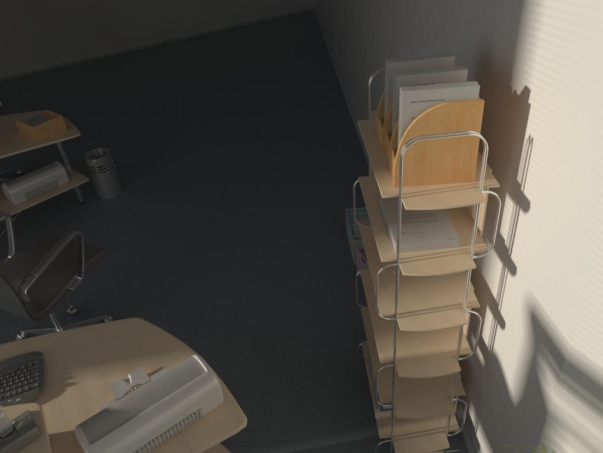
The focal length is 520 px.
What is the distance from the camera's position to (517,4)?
148 cm

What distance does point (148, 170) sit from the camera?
4.76 meters

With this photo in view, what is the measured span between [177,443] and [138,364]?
393 mm

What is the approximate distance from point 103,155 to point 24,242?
94 cm

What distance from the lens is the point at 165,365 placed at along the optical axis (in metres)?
1.93

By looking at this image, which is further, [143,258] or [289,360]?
[143,258]

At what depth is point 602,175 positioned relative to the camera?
1157 mm

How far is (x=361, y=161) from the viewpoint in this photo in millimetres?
4577

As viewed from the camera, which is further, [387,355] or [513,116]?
[387,355]

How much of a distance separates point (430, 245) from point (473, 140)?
383 mm

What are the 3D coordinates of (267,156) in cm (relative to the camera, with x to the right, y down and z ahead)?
(-32, -64, 480)

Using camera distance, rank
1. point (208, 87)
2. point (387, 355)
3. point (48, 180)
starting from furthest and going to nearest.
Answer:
point (208, 87) > point (48, 180) > point (387, 355)

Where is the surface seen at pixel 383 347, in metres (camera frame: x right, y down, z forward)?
(0.32, 0.47, 2.05)

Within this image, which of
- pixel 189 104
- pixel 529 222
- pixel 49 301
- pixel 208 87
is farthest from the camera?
pixel 208 87

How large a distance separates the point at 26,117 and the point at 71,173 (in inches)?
21.1

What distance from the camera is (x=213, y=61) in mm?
7236

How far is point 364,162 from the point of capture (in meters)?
4.57

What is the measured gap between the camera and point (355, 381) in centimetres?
269

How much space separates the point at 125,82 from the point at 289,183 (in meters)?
3.63

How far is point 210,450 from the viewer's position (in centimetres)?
213

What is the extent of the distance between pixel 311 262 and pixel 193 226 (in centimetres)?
103

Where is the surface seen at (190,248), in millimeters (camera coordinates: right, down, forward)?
(-795, 158, 3741)
